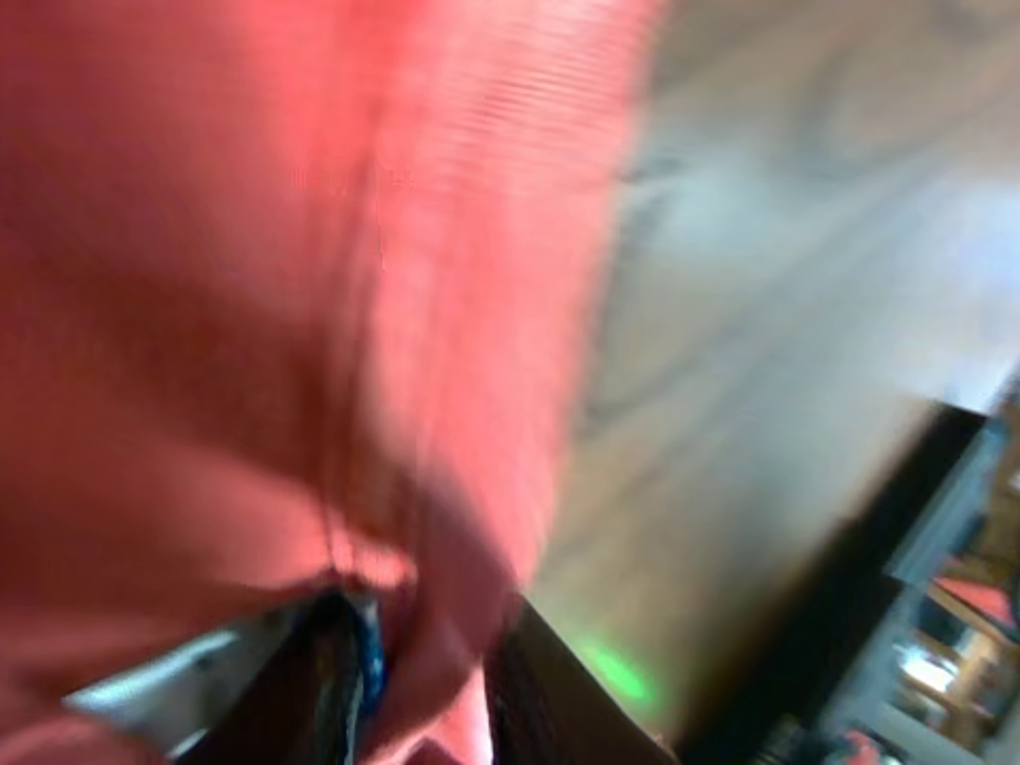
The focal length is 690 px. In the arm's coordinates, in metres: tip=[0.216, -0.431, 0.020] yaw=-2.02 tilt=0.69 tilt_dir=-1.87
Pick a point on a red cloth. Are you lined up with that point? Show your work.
Red cloth: pixel (120, 279)
Spot straight below the gripper: (324, 551)
Error right in the image ≈ -0.025 m
Error up in the image ≈ 0.047 m
Image right, in the arm's axes = (cos(yaw), sin(yaw)) = (cos(-2.02), sin(-2.02)) = (-0.434, -0.901)
Image up, in the arm's axes = (-sin(yaw), cos(yaw)) = (0.901, -0.434)
Move = error right × image right + error up × image up = -0.025 × (-0.434, -0.901) + 0.047 × (0.901, -0.434) = (0.053, 0.002) m
Target = tip + move = (0.216, -0.431) + (0.053, 0.002) = (0.269, -0.429) m
Length of the move = √(0.053² + 0.002²) = 0.053 m
Lined up (within 0.02 m)? 0.053 ≥ 0.02, so no
